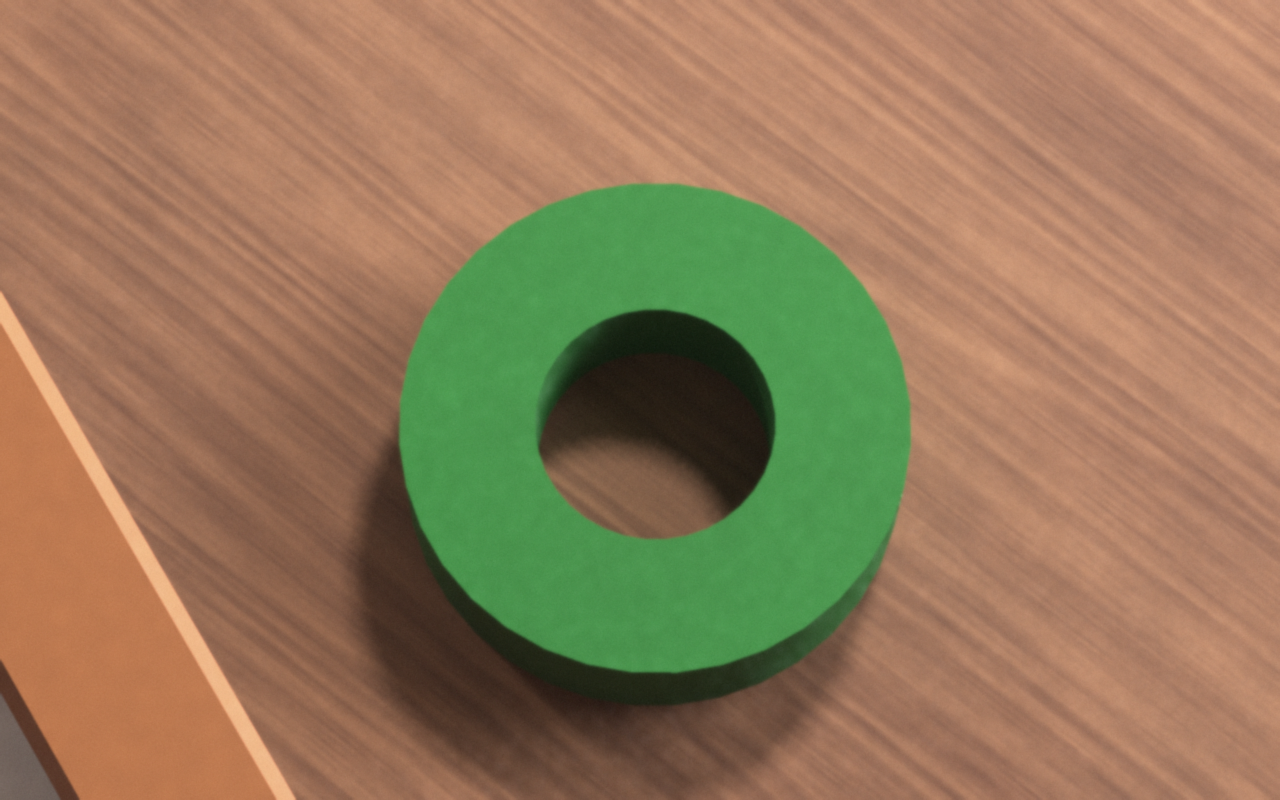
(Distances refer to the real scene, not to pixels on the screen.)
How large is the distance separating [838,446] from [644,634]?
36mm

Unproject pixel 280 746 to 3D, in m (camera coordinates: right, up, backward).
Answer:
(-0.048, -0.047, -0.551)

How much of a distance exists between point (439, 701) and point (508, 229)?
0.211ft

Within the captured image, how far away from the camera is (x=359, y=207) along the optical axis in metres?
0.57

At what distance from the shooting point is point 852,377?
21.56 inches

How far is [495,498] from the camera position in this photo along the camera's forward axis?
0.54 meters

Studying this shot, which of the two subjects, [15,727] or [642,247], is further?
[642,247]

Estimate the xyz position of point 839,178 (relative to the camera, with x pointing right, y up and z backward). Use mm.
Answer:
(28, 31, -576)

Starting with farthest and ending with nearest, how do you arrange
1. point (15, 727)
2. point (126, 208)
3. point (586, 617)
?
point (126, 208), point (586, 617), point (15, 727)

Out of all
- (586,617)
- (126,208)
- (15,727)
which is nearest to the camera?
(15,727)

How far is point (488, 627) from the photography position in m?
0.55

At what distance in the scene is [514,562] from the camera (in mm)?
540

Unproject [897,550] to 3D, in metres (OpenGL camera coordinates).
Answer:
(0.035, -0.021, -0.560)

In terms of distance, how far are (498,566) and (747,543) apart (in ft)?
0.11

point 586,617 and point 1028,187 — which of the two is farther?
point 1028,187

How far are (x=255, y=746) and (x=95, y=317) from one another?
0.33m

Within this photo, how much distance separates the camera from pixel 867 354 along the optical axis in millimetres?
549

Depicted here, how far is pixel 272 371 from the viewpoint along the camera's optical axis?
22.33 inches

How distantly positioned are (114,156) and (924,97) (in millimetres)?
114

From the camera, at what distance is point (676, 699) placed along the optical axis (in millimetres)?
550

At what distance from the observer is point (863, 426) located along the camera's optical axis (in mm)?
546
